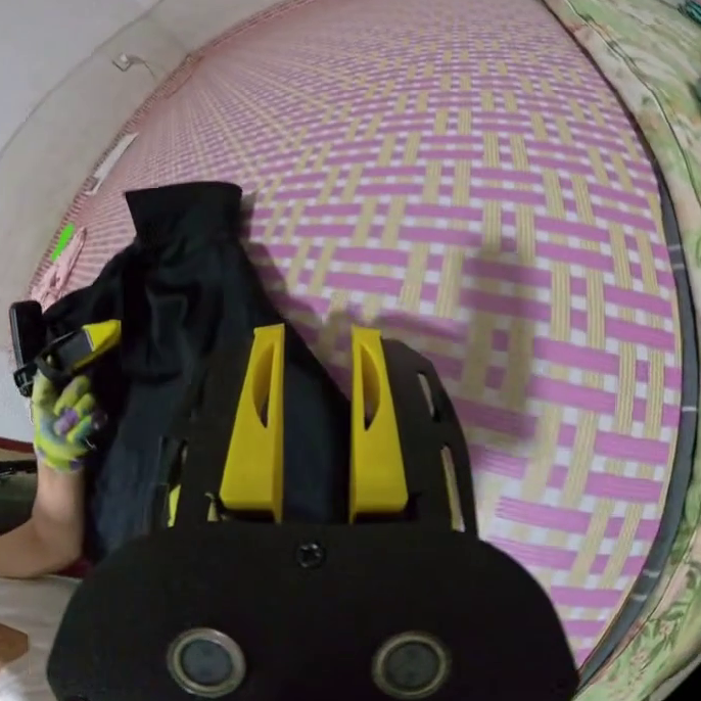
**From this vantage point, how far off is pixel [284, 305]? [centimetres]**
Estimated at 28.4 centimetres.

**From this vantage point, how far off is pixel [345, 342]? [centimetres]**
Estimated at 24.9 centimetres.

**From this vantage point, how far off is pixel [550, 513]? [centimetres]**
Estimated at 15.9 centimetres.

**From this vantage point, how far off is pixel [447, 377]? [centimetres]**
Estimated at 21.2 centimetres.

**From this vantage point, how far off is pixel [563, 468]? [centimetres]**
Estimated at 16.5 centimetres.

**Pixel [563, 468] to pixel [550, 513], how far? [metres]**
Best guess: 0.033 metres.

